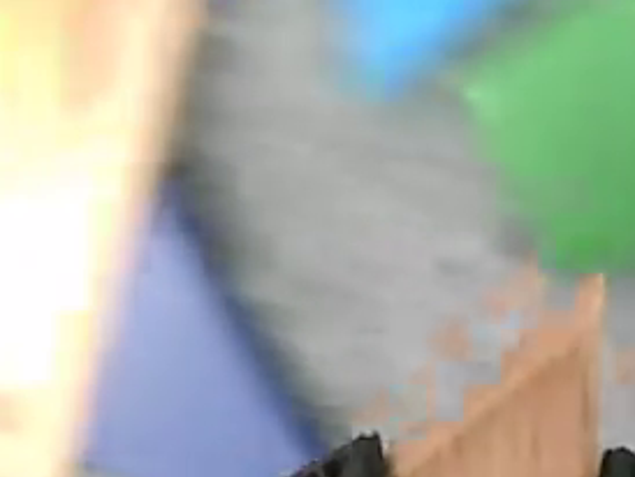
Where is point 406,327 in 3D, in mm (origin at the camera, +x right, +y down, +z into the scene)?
(14, 14, 170)

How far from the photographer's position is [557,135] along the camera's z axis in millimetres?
151

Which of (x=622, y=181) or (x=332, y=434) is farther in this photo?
(x=332, y=434)

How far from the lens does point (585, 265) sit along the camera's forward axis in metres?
0.159

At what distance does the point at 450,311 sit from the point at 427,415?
0.061 ft

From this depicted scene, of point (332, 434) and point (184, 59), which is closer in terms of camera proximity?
point (184, 59)

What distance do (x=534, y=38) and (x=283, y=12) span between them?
0.037 meters

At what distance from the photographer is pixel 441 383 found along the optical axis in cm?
17.1

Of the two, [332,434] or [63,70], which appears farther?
[332,434]

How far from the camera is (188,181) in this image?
0.547ft

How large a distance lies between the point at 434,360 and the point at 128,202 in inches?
2.12

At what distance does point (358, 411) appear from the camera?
0.174 meters

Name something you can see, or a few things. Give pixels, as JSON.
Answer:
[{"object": "tan triangle", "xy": [504, 450]}]

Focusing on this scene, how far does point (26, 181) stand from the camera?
6.31 inches

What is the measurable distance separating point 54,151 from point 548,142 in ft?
0.233

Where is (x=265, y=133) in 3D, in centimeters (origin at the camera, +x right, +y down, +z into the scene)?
(-0.8, -1.6, 16.3)

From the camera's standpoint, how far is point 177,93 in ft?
0.518

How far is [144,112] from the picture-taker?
6.05 inches
